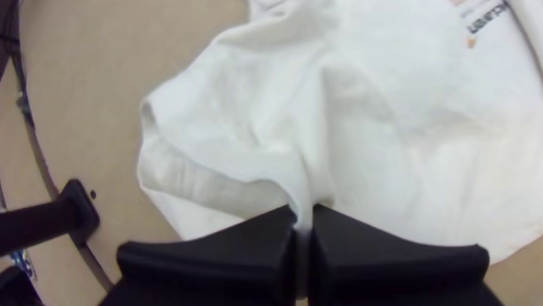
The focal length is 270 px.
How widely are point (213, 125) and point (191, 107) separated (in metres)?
0.018

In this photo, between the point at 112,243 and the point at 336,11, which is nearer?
the point at 336,11

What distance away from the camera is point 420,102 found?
0.128 m

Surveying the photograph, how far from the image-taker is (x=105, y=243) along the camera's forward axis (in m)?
0.177

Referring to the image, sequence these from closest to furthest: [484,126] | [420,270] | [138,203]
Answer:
[420,270] < [484,126] < [138,203]

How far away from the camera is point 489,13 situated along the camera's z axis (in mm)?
119

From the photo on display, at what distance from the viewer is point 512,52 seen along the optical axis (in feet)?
0.384

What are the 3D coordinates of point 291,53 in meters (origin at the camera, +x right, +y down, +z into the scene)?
(0.010, -0.055, 0.140)

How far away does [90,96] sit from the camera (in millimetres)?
174

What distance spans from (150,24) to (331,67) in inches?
5.37

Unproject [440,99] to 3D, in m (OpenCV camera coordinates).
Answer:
(0.095, -0.030, 0.125)

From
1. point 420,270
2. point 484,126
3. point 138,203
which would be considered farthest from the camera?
point 138,203

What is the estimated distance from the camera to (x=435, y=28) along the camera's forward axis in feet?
0.418

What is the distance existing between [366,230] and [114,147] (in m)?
0.178

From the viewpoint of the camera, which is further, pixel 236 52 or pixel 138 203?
pixel 138 203

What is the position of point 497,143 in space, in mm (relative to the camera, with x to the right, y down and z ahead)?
(142, -4, 123)

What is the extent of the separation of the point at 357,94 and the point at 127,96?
0.155m

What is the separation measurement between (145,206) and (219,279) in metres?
0.154

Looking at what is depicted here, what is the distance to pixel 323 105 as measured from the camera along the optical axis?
134mm

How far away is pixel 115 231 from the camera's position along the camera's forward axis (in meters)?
0.174

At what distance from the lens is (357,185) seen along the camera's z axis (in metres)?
0.137

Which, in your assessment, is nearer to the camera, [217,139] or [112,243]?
[217,139]

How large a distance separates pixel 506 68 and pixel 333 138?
13.5 centimetres
